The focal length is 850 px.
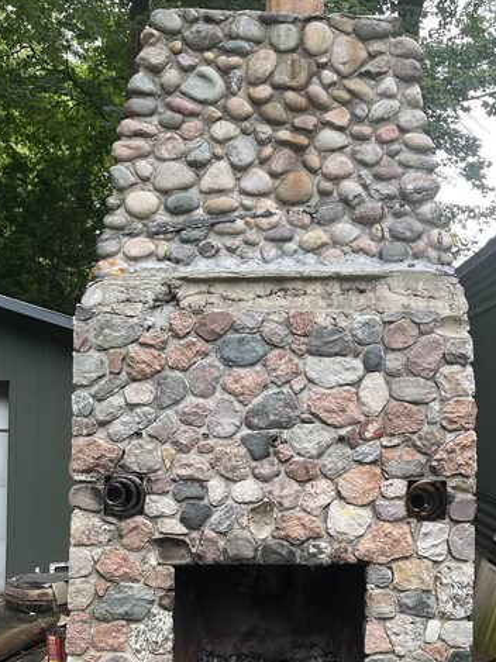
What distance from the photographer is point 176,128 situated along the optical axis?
16.7 feet

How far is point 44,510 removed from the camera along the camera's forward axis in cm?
838

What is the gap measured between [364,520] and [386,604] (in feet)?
1.66

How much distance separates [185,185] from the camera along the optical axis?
16.6 feet

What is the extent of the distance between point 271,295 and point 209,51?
57.8 inches

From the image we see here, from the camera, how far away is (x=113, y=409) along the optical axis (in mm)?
4819

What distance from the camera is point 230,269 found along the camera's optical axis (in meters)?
4.93

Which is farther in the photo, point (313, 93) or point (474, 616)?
point (474, 616)

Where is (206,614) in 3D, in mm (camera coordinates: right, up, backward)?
(-299, -2018, -5880)

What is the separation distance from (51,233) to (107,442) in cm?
1158

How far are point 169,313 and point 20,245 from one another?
1143 cm

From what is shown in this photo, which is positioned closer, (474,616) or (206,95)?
(206,95)

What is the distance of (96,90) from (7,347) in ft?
23.6

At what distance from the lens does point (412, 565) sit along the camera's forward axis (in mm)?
4695

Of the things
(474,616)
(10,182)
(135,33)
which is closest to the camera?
(474,616)

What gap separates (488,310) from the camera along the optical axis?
830cm

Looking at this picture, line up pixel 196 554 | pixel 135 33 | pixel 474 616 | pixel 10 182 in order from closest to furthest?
pixel 196 554, pixel 474 616, pixel 135 33, pixel 10 182

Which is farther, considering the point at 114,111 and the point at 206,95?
the point at 114,111

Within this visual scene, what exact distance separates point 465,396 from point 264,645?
2.45m

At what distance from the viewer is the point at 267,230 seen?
4998 mm

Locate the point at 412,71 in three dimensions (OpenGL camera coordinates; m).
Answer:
(0.97, 1.51, -5.10)

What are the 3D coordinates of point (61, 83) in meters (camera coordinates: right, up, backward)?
(-2.98, 3.94, -14.31)

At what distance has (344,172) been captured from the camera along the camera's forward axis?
5001mm
